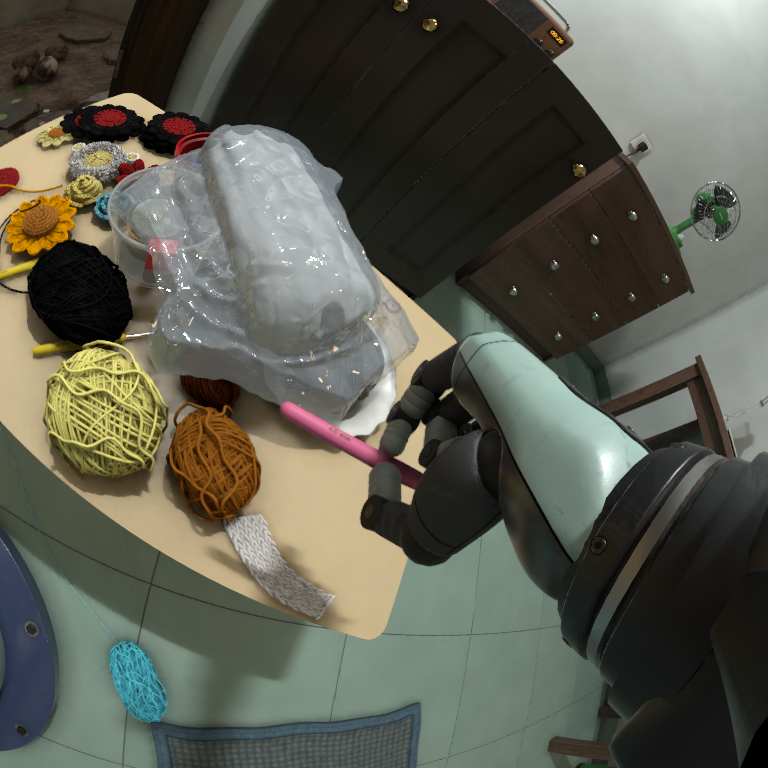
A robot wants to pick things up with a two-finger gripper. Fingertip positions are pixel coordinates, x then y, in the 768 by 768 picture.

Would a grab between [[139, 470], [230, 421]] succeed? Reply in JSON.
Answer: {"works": false, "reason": "blocked"}

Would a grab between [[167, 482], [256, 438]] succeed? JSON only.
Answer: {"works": true}

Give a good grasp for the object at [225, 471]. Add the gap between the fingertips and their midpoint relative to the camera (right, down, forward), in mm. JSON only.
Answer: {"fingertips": [[168, 482], [255, 439]], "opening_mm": 85, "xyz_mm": [-137, 61, 255]}

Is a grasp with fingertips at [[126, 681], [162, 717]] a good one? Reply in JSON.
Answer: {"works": false, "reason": "finger_hits_object"}

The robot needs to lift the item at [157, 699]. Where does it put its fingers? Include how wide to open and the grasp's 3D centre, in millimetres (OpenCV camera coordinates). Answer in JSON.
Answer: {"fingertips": [[115, 692], [162, 683]], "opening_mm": 89, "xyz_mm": [-394, 490, 311]}

